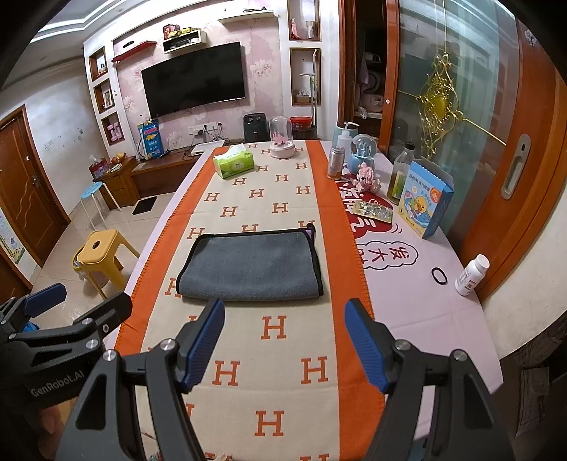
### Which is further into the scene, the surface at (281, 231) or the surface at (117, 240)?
the surface at (117, 240)

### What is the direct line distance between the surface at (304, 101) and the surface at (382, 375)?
approx. 227.0 cm

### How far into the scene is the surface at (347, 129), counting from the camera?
approx. 75.3 cm

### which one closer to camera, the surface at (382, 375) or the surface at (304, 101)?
the surface at (382, 375)

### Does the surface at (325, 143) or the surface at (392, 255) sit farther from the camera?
the surface at (325, 143)

